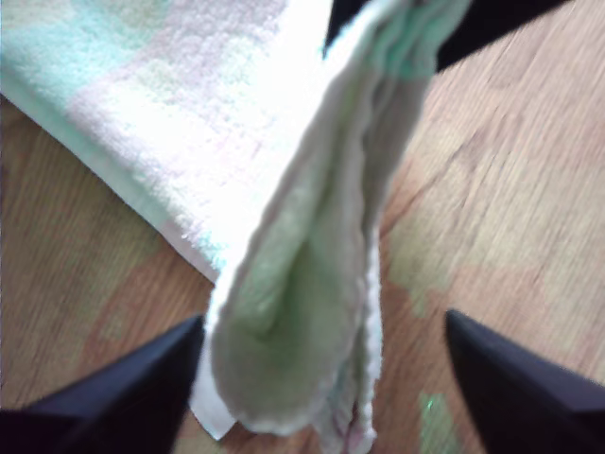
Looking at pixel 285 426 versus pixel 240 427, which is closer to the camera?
pixel 285 426

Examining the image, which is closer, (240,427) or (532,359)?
(532,359)

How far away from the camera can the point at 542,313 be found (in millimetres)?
148

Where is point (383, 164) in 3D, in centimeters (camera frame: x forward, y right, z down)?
(6.9, 1.2, -1.1)

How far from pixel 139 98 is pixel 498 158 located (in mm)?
138

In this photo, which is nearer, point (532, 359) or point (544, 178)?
point (532, 359)

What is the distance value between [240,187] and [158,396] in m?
0.082

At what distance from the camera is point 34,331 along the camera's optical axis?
17.6 centimetres

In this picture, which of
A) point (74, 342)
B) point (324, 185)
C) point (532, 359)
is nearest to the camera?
point (324, 185)

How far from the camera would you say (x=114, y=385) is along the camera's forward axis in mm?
90

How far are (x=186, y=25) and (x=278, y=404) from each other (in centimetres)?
15.6

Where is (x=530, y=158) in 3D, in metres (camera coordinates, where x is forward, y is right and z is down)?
(0.156, 0.080, -0.027)

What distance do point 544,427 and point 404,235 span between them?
0.276ft

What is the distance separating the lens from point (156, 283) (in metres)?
0.171

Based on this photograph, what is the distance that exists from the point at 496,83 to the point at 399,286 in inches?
3.31

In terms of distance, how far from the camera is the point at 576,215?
0.151 meters

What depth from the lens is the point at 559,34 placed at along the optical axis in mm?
160

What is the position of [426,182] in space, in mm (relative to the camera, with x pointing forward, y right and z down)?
(160, 44, -19)

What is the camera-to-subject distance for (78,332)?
6.82 inches

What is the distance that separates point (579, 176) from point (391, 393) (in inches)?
4.00

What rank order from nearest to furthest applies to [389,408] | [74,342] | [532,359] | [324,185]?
[324,185]
[532,359]
[389,408]
[74,342]

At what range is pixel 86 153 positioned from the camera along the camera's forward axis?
17.5 cm

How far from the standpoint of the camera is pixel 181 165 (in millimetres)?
162
